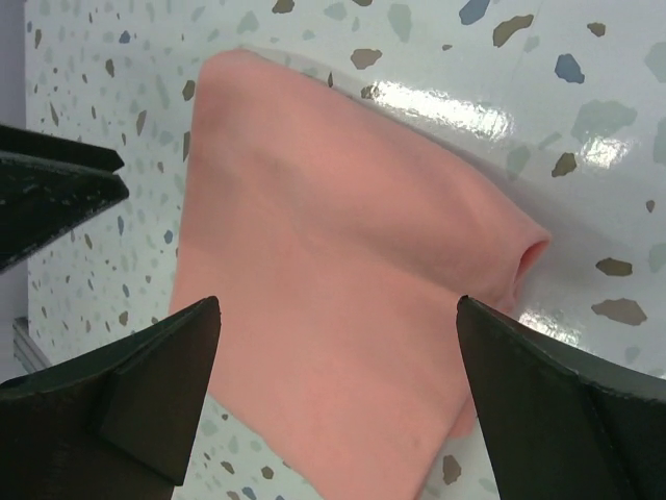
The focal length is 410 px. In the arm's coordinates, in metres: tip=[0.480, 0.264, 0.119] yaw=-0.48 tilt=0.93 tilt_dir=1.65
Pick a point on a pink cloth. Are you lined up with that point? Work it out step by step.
Pink cloth: at (338, 233)
Where the gripper would land if it went straight down: (422, 276)
Offset right in the picture ≈ -0.054 m
Offset up in the picture ≈ 0.019 m
Picture right, in the arm's axes = (cos(yaw), sin(yaw)) = (cos(-0.48), sin(-0.48)) = (0.887, -0.462)
Picture up, in the arm's axes = (-sin(yaw), cos(yaw)) = (0.462, 0.887)
Move = offset right · picture right + offset up · picture up = -0.054 · (0.887, -0.462) + 0.019 · (0.462, 0.887) = (-0.039, 0.042) m
Target = tip + move = (0.480, 0.264) + (-0.039, 0.042) = (0.441, 0.306) m
Distance to move = √((-0.039)² + 0.042²) = 0.057 m
Lined up (within 0.02 m)? 0.057 ≥ 0.02, so no
